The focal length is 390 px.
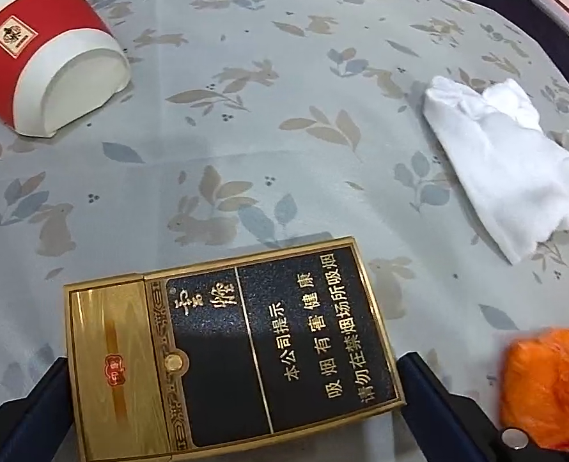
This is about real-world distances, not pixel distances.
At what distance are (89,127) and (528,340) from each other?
201mm

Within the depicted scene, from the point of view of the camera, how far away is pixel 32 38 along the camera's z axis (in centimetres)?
12.5

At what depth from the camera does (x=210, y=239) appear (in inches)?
5.19

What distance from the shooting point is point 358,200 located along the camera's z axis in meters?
0.15

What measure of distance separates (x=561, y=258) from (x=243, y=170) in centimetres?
15.0

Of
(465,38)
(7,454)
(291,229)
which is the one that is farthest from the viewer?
(465,38)

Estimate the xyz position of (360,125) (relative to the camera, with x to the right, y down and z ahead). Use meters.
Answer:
(0.034, -0.046, 0.167)

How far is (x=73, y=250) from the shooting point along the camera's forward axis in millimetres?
123

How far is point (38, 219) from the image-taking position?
12.7cm

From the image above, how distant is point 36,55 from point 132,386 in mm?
131

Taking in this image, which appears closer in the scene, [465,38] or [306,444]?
[306,444]

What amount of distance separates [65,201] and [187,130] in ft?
0.19

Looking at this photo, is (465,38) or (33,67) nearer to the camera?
(33,67)

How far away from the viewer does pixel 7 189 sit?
131 millimetres

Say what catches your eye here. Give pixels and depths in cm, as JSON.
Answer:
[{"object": "crumpled white cloth", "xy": [514, 162], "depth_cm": 14.7}, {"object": "rabbit-print tablecloth", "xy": [233, 84], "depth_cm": 17.0}]

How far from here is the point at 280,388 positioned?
0.10 metres

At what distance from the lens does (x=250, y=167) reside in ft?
0.49

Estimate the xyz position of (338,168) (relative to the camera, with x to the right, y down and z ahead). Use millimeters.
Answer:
(22, -25, 154)
